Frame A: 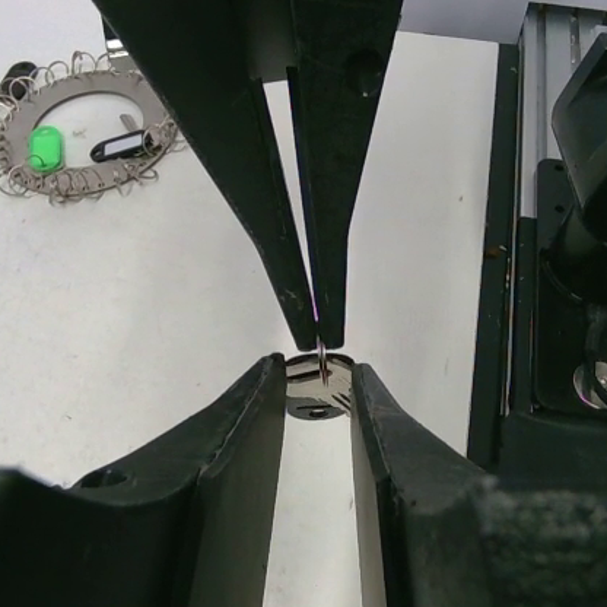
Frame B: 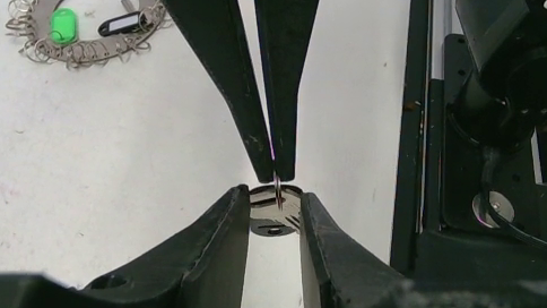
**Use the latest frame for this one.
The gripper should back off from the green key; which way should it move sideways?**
Right.

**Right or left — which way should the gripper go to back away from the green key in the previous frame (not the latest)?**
Right.

